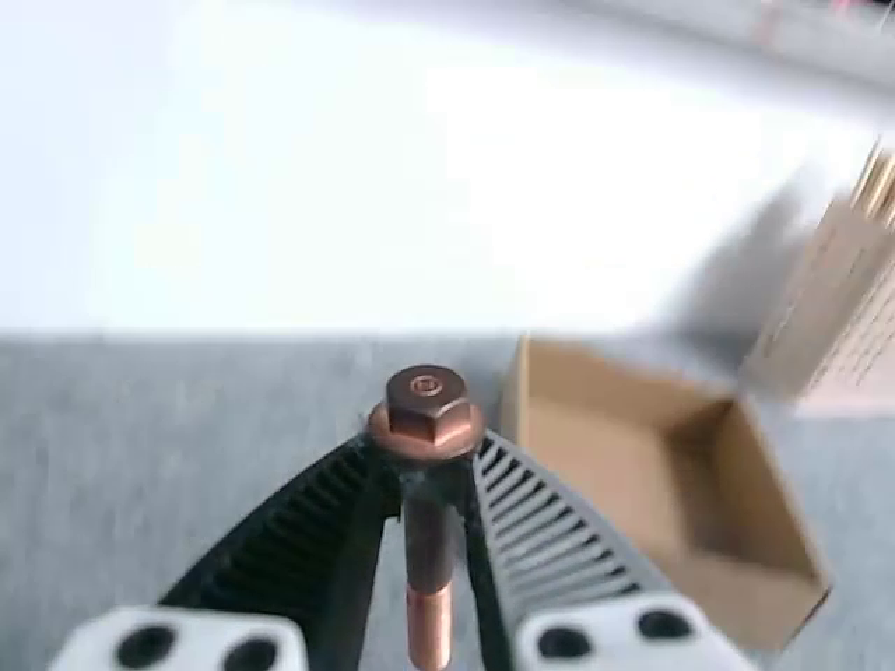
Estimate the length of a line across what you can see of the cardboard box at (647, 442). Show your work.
Physical span ≈ 19.9 cm
Edge pixels: (535, 341), (822, 599)
Span in pixels = √((822 - 535)² + (599 - 341)²) = 386 px
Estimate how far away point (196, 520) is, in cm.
29.7
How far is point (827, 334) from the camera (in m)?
0.481
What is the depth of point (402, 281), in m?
0.447
